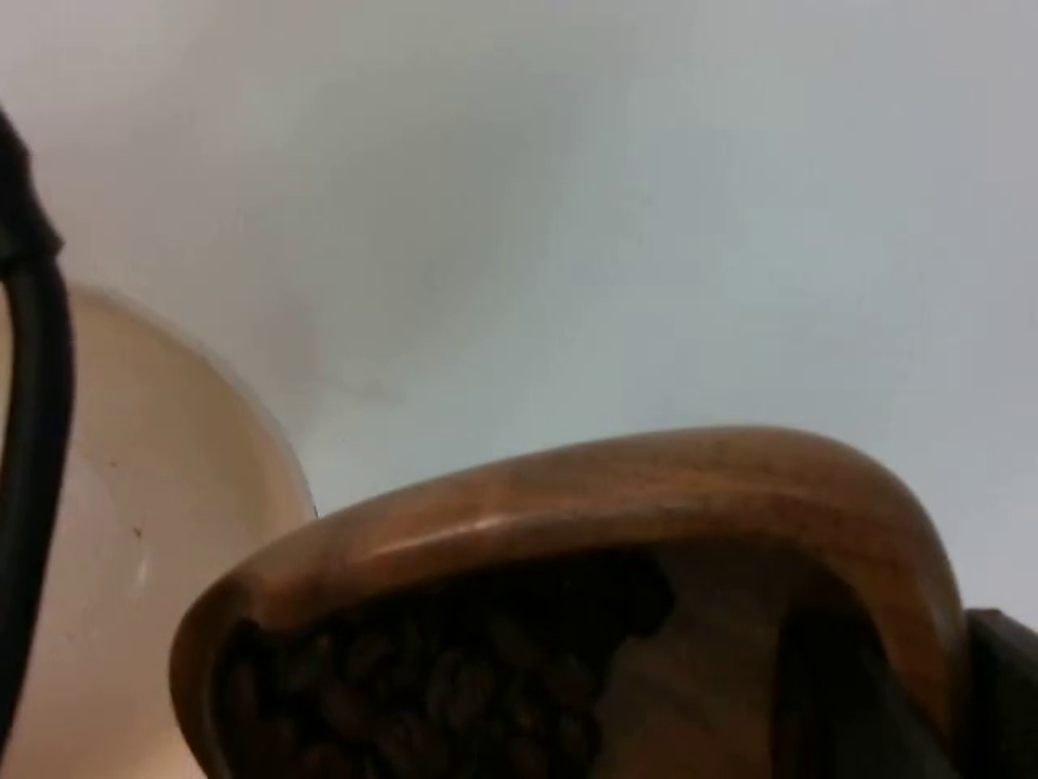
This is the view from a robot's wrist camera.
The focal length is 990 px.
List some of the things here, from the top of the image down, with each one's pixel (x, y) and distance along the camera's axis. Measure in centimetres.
1. white bowl: [174, 476], 31.1 cm
2. dark coffee bean: [511, 641], 11.3 cm
3. dark coffee bean: [414, 643], 11.1 cm
4. dark coffee bean: [368, 653], 11.1 cm
5. dark coffee bean: [300, 671], 11.0 cm
6. dark coffee bean: [568, 679], 11.5 cm
7. dark coffee bean: [461, 687], 11.4 cm
8. dark coffee bean: [240, 695], 11.1 cm
9. dark coffee bean: [347, 711], 11.3 cm
10. dark coffee bean: [529, 716], 11.7 cm
11. dark coffee bean: [579, 740], 11.9 cm
12. dark coffee bean: [411, 745], 11.6 cm

